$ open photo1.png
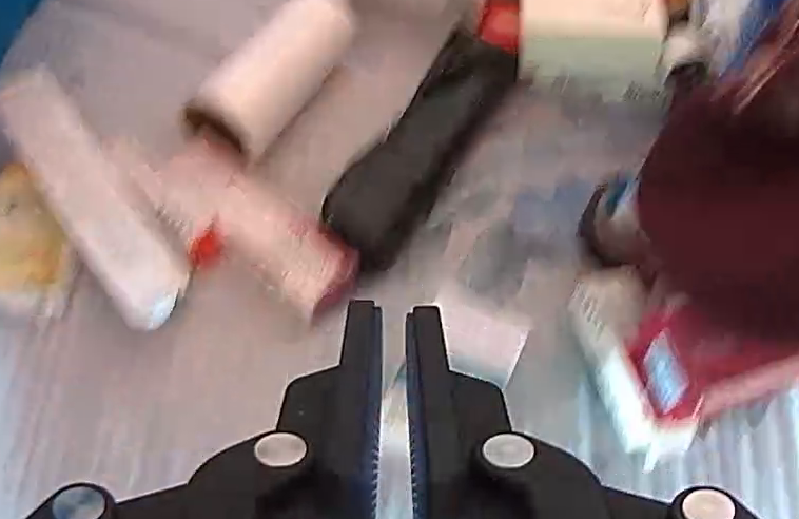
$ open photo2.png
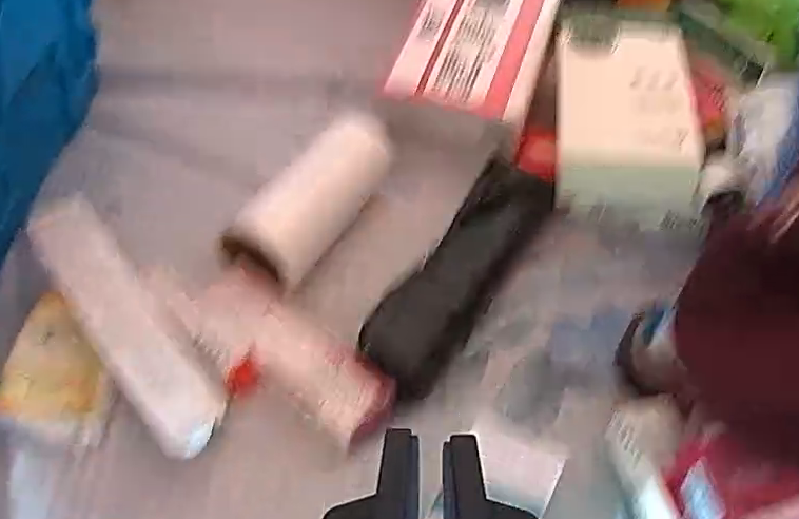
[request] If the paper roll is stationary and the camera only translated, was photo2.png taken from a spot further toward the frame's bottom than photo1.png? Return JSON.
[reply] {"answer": "no"}
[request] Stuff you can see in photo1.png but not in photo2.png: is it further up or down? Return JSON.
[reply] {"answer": "down"}
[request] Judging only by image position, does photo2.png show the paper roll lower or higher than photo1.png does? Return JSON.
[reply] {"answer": "lower"}
